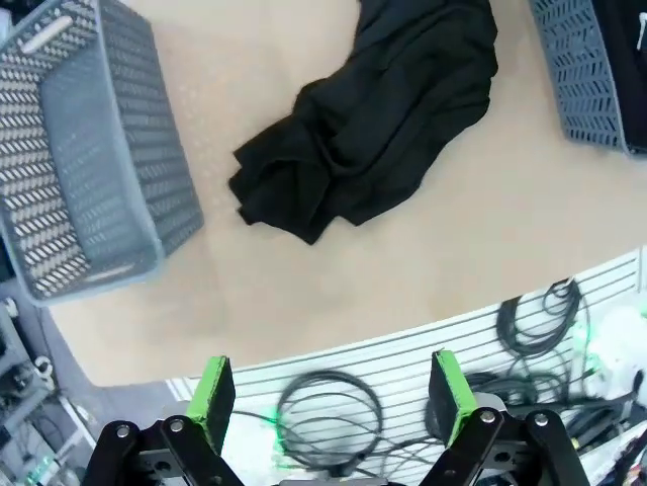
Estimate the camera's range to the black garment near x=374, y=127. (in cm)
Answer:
about 31.6 centimeters
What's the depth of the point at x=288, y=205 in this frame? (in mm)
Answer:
about 385 millimeters
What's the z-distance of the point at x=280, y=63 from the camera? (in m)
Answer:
about 0.361 meters
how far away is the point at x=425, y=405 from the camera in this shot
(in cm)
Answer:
about 64.9 centimeters
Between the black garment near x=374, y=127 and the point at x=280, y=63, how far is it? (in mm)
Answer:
about 137 millimeters
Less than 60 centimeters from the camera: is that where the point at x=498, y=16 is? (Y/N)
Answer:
Y
